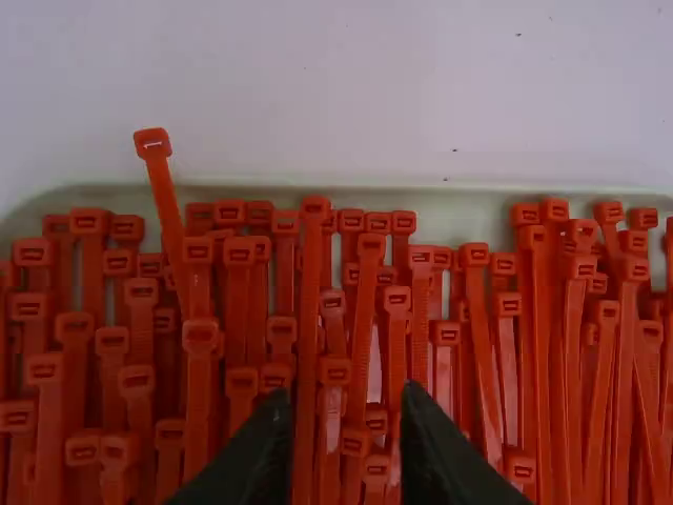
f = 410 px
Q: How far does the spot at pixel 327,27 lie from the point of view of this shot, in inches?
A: roughly 6.2 in
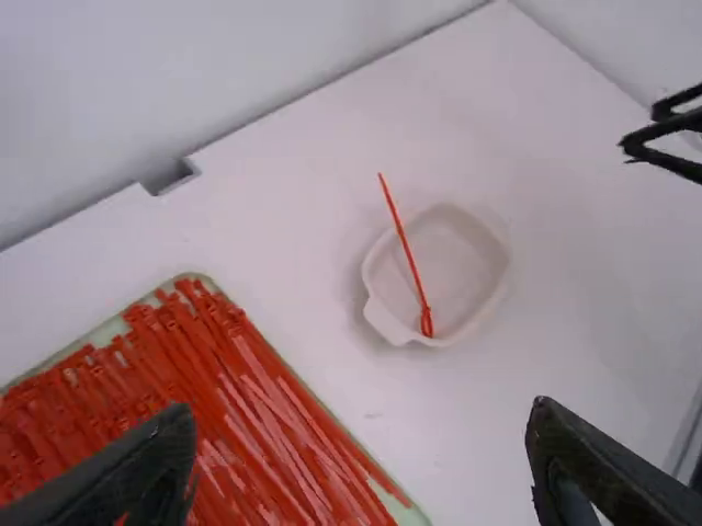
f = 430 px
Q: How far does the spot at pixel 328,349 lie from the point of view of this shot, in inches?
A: roughly 18.4 in
